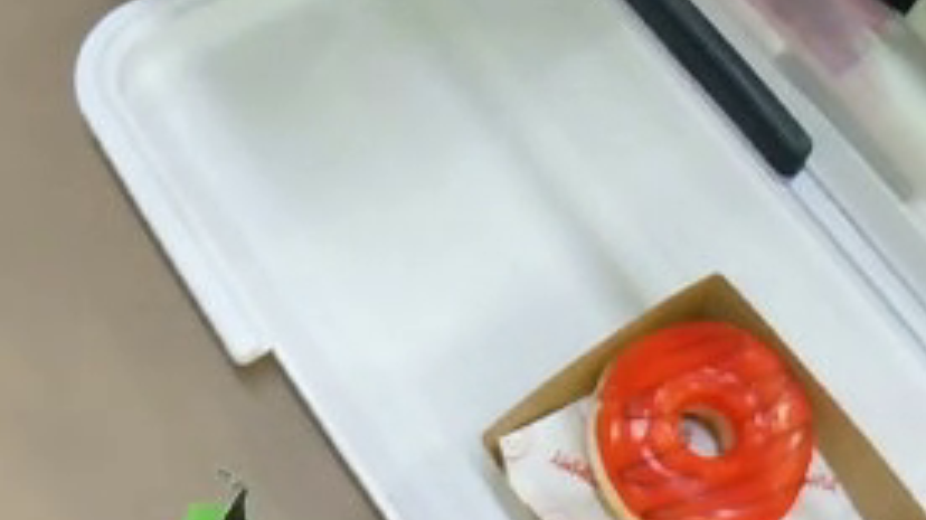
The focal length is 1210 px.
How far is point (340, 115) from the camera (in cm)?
54.6
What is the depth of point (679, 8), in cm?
35.4
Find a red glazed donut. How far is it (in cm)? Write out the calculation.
Pixel: (702, 370)
Endpoints: (595, 434), (810, 434)
Apparent size = 810 - 595 = 215 px
Actual size ≈ 8.8 cm
Depth = focal length · actual size / apparent size = 1210 · 8.8 / 215 = 49.5 cm
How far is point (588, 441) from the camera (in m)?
0.47
